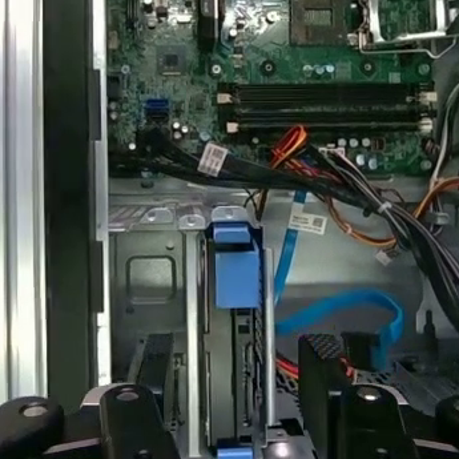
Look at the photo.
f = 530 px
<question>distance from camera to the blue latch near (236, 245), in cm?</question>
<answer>Roughly 25.1 centimeters from the viewpoint.</answer>
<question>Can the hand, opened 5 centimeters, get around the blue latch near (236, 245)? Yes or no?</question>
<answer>Yes</answer>
